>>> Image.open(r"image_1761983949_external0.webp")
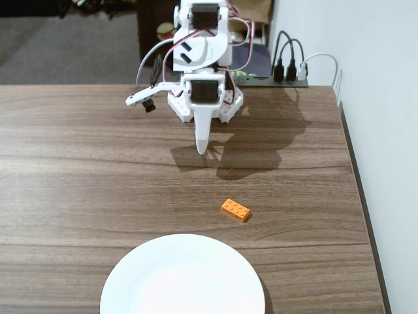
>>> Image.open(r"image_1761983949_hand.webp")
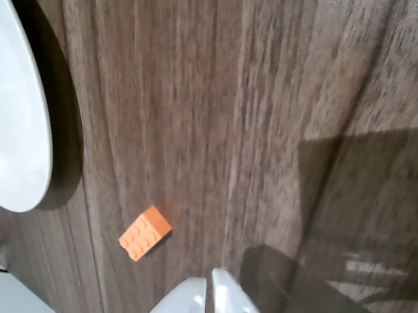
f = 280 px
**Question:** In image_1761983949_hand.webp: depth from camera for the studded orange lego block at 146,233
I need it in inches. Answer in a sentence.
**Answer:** The range from the camera to the studded orange lego block at 146,233 is 5.7 in.

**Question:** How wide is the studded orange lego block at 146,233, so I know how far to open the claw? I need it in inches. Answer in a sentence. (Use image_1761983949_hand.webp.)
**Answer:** The physical width of the studded orange lego block at 146,233 comes out to 0.7 in.

